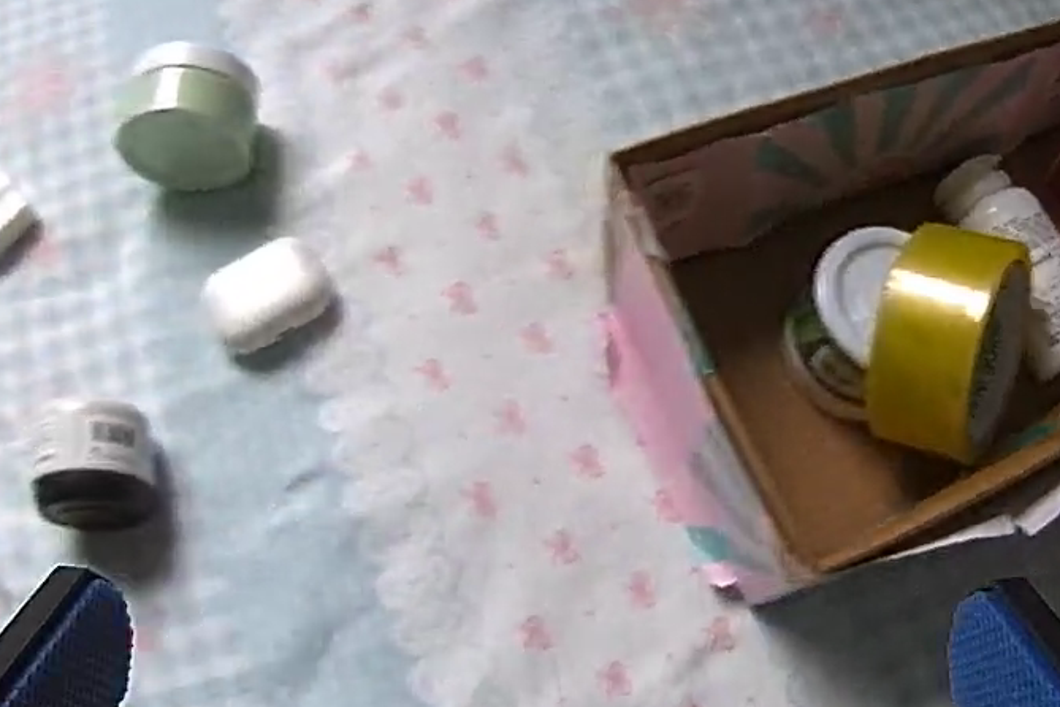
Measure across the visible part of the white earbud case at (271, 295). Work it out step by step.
Physical size ≈ 5.9 cm
Edges: (213, 328), (324, 266)
Size in pixels = √((324 − 213)² + (328 − 266)²) = 127 px
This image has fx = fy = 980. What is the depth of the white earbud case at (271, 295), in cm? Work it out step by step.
Depth = focal length × physical size ÷ size in pixels = 980 × 5.9 ÷ 127 = 45.5 cm
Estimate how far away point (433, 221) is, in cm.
46.8
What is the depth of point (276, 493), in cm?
41.1
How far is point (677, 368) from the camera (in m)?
0.354
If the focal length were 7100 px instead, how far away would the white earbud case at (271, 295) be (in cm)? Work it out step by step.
Depth = focal length × physical size ÷ size in pixels = 7100 × 5.9 ÷ 127 = 329.8 cm
